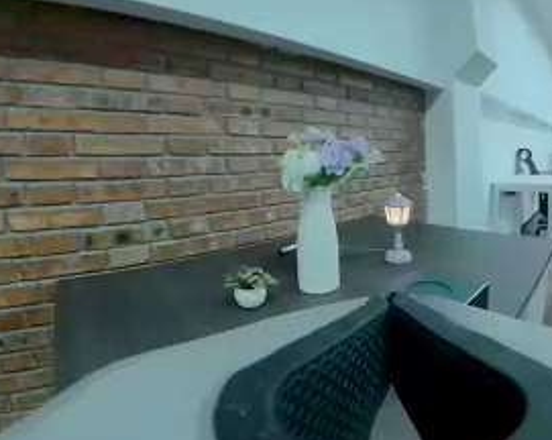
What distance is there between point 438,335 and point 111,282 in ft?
2.805

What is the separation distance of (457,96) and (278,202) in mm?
1172

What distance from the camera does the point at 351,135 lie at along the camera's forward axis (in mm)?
1246

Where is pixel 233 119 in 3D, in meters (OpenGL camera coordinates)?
(-0.146, 0.313, -0.971)

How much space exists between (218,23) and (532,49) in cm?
390.5

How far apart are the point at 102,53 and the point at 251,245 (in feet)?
2.337

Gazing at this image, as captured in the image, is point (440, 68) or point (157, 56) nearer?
point (157, 56)

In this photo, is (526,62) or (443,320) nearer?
(443,320)

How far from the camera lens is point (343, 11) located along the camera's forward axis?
37.72 inches

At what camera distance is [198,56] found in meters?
0.870

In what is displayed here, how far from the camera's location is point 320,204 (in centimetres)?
65.7

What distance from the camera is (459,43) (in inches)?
48.77

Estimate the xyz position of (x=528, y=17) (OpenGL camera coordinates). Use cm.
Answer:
(301.4, 244.8, -236.3)

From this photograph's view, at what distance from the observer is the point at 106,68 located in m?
0.756

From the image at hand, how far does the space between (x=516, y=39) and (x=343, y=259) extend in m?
3.125

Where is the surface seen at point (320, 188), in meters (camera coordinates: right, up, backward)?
(0.091, 0.064, -0.643)

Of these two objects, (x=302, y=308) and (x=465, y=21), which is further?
(x=465, y=21)

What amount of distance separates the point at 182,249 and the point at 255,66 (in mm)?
623

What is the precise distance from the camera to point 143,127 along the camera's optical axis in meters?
0.839

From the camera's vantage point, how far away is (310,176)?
0.608 metres

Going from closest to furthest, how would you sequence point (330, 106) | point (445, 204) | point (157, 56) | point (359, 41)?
point (157, 56)
point (359, 41)
point (330, 106)
point (445, 204)

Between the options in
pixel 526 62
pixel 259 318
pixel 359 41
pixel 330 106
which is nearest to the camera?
pixel 259 318

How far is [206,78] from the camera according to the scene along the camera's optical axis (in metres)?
0.900
